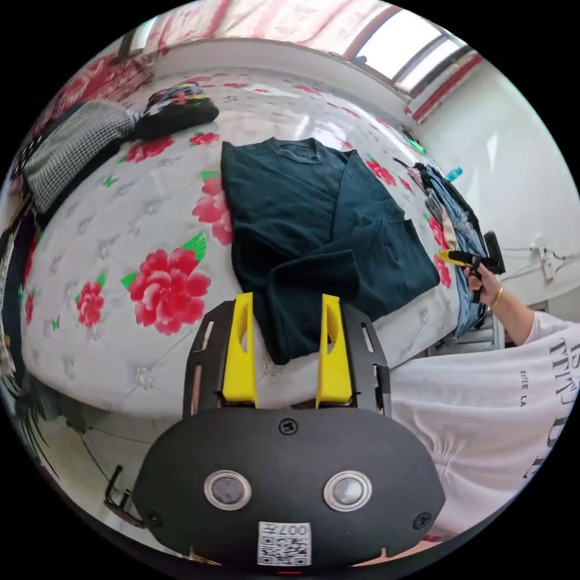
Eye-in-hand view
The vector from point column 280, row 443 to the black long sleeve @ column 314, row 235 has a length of twenty-six centimetres.
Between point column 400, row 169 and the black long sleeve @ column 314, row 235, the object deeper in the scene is point column 400, row 169.
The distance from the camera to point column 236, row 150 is twenty-five centimetres.
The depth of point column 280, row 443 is four centimetres.
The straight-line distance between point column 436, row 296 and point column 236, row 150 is sixty centimetres.
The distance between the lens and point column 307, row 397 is twenty-two centimetres.
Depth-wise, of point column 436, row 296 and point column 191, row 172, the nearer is point column 191, row 172.
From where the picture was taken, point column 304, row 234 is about twenty-five centimetres away.
